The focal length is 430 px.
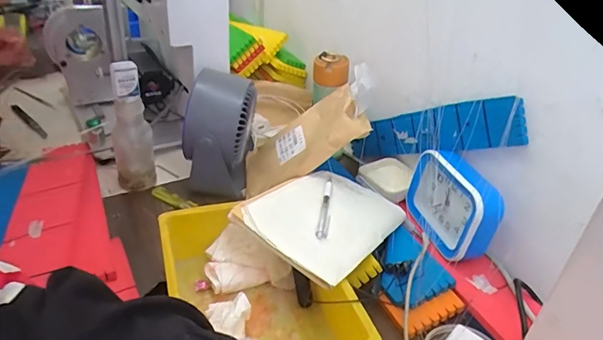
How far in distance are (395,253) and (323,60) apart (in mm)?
331

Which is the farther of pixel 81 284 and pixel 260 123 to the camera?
pixel 260 123

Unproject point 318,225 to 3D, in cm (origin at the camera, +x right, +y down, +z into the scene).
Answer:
(2.0, 6.4, 50.4)

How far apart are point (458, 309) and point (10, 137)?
827mm

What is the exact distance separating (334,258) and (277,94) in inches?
19.49

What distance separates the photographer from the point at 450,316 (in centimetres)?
49.2

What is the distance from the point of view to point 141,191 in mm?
669

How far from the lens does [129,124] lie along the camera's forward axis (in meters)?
0.632

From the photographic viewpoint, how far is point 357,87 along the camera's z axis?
648mm

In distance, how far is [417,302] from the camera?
495 mm

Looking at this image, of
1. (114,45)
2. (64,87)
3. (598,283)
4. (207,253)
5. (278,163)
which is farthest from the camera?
(64,87)

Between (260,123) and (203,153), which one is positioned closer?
(203,153)

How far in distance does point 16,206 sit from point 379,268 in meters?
0.477

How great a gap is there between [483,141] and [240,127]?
0.332 m

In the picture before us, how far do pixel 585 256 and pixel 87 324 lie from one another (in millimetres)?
245

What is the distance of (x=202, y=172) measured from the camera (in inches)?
26.60

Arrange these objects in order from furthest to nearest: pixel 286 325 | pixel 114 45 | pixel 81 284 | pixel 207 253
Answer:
1. pixel 114 45
2. pixel 207 253
3. pixel 286 325
4. pixel 81 284

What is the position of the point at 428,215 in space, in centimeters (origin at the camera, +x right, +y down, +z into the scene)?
(17.9, 6.5, 60.5)

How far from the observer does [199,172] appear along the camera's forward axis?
67.3 centimetres

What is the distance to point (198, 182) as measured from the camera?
2.271ft

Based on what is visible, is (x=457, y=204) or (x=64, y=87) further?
(x=64, y=87)

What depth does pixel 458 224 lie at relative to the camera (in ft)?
1.822

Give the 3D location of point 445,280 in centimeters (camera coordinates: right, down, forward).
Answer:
(17.2, 13.2, 51.4)
